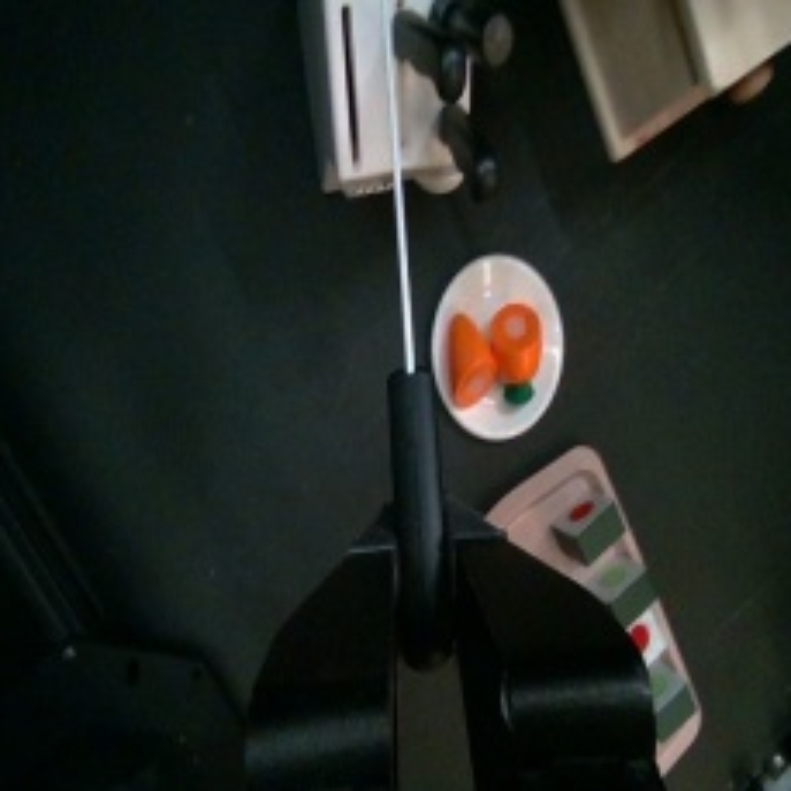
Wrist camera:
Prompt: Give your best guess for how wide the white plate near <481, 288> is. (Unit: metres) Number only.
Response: 0.094

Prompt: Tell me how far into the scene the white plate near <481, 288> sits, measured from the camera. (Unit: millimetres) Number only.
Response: 379

